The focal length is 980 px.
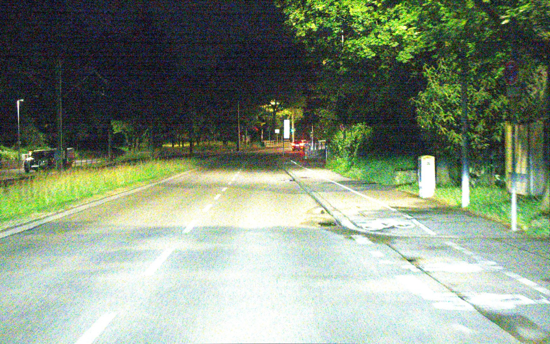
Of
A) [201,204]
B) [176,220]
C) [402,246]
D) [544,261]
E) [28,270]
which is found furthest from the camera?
[201,204]

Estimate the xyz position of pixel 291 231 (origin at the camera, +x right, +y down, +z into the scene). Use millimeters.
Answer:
(341, 1150, 18036)

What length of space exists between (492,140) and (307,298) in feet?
58.4

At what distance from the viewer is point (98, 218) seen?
2073cm

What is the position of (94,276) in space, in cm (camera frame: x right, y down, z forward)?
(-212, 127, 1161)

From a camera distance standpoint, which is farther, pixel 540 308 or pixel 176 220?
pixel 176 220

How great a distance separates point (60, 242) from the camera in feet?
50.9

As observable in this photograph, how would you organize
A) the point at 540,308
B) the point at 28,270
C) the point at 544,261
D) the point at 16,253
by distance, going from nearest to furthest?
1. the point at 540,308
2. the point at 28,270
3. the point at 544,261
4. the point at 16,253

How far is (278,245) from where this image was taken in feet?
50.4

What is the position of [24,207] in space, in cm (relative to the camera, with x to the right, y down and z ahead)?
(-526, 83, 2078)

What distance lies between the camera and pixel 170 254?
14.0 metres

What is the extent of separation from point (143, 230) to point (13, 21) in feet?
127

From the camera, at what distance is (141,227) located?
18426 millimetres

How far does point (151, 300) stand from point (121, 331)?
1.57 metres

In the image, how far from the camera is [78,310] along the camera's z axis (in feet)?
30.2

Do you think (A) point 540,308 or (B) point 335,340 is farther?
(A) point 540,308

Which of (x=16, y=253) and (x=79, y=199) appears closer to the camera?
(x=16, y=253)

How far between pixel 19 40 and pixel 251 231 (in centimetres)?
3944

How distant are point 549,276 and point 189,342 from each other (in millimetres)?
5556

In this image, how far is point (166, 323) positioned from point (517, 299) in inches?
147

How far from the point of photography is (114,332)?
8.09m

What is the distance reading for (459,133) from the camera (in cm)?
2670

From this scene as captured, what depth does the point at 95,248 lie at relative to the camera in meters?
14.7
